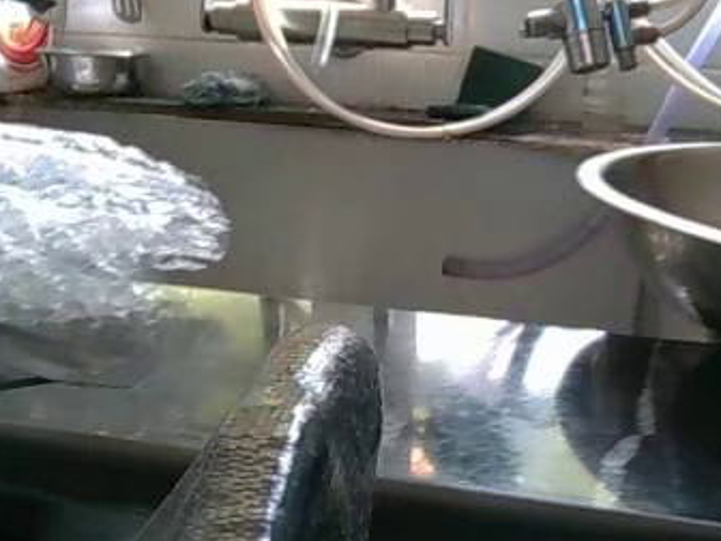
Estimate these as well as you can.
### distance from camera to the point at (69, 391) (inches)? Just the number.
6.6

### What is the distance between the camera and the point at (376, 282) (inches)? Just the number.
25.9

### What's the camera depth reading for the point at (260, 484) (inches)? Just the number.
2.6

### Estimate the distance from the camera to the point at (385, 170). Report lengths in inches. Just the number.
25.1

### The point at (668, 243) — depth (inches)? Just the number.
6.7

